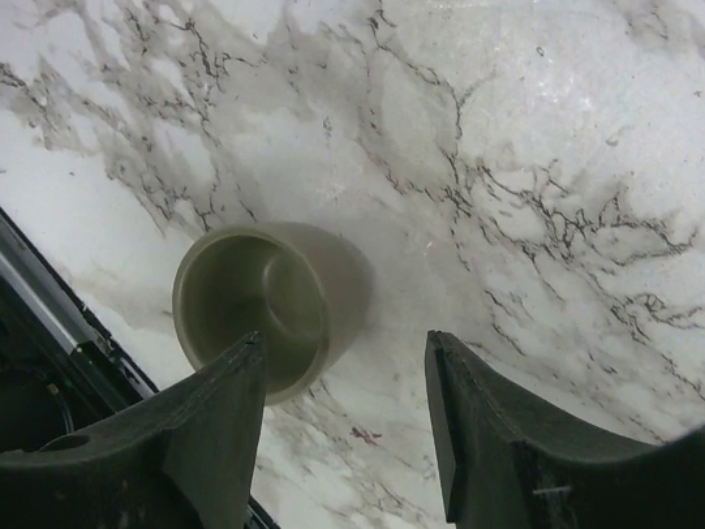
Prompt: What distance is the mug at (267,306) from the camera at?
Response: 8.9 inches.

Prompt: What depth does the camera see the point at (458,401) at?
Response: 4.3 inches.

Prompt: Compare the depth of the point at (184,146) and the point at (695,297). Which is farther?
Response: The point at (184,146).

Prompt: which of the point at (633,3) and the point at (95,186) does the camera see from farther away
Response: The point at (95,186).

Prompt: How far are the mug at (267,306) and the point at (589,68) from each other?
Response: 6.2 inches.

